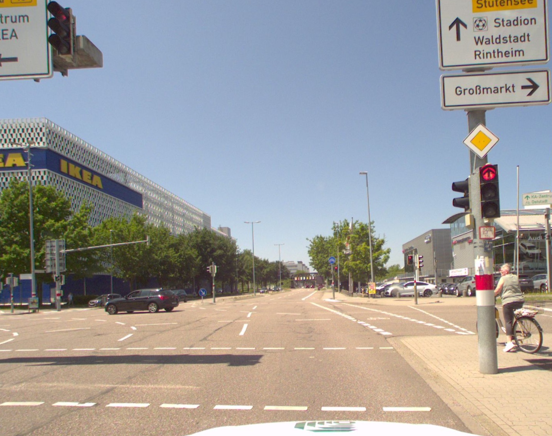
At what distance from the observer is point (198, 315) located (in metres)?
18.7

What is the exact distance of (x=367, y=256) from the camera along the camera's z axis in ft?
106

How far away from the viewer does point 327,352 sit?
293 inches

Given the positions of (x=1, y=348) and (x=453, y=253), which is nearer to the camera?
(x=1, y=348)

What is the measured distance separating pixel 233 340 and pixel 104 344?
327cm

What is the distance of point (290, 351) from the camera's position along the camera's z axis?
7745 mm

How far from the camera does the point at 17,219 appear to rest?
1900 inches

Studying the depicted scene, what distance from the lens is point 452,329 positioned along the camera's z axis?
10.2m

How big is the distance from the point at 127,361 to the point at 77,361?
109 cm

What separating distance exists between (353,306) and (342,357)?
14338 mm

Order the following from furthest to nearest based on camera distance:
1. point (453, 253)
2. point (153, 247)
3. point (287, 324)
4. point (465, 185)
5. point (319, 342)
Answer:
1. point (453, 253)
2. point (153, 247)
3. point (287, 324)
4. point (319, 342)
5. point (465, 185)

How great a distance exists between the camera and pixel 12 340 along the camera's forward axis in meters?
11.6

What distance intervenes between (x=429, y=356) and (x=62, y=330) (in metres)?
13.2

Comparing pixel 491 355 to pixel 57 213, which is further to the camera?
pixel 57 213

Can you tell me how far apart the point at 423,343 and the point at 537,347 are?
2371mm

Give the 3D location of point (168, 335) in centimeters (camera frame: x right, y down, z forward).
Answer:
(-308, 341, 1100)

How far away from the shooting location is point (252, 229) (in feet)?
173

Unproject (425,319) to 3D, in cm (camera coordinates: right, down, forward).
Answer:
(551, 363, 1281)

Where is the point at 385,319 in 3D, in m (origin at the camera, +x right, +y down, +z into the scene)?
(4.17, 3.74, 13.39)

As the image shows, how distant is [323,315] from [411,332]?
6091 millimetres

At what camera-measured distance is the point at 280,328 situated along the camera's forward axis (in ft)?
39.0

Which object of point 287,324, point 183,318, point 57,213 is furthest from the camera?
point 57,213

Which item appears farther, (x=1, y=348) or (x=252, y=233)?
(x=252, y=233)
